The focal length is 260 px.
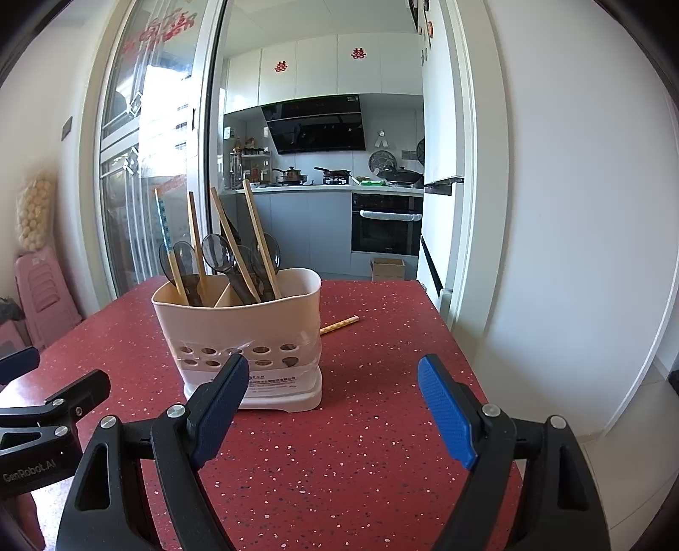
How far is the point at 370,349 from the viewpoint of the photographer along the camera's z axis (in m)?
0.36

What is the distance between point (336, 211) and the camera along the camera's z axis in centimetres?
193.0

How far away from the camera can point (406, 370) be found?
311 millimetres

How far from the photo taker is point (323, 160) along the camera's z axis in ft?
7.46

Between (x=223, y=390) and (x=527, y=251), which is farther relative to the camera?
(x=527, y=251)

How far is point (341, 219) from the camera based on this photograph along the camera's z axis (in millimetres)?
1945

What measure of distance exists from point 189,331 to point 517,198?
1.742 feet

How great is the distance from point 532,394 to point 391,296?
0.48 m

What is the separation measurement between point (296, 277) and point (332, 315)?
0.20 m

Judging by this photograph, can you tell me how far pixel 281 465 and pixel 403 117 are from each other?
2543 mm

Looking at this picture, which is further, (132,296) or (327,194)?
(327,194)

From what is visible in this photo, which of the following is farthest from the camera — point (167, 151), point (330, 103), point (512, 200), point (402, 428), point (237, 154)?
point (237, 154)

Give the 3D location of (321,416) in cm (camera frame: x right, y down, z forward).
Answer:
(-1.2, 13.0, 24.6)

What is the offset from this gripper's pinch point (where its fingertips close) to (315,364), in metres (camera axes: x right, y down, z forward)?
(-0.017, 0.035, 0.114)

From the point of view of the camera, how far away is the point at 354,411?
250 mm

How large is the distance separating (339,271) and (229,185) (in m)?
1.34

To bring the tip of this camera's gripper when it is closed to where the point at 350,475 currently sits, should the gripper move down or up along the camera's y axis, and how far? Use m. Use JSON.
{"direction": "down", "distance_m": 0.120}

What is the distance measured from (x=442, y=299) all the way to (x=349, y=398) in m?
0.45

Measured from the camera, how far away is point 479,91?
304 millimetres

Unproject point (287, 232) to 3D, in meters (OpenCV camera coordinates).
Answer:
(-0.374, -0.469, 2.092)

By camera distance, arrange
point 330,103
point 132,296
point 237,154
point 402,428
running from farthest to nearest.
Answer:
point 237,154
point 330,103
point 132,296
point 402,428

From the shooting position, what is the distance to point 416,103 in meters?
1.74

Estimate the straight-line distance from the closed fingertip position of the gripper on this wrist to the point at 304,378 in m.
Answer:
0.12

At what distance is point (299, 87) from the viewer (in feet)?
5.60

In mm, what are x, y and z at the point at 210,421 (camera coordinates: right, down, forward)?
(-39, 42, 69)

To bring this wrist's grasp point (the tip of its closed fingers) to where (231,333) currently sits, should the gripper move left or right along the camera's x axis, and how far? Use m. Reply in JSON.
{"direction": "left", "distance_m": 0.086}

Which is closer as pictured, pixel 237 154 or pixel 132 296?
pixel 132 296
